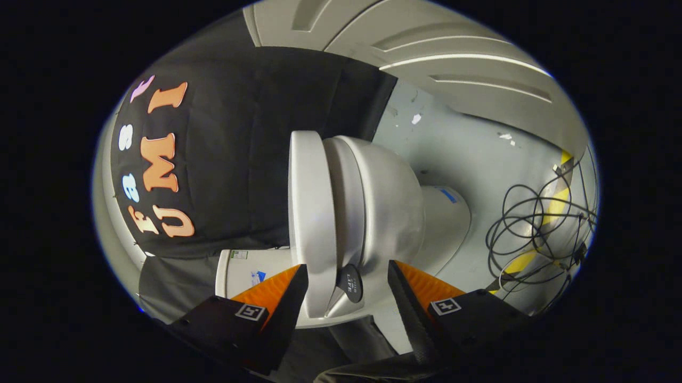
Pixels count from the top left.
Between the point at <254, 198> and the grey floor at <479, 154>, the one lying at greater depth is the point at <254, 198>.
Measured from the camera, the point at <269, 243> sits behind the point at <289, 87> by 69.0 cm.
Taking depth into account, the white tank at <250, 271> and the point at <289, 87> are 110.0 cm apart.
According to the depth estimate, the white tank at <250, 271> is 48.5 cm from the camera.
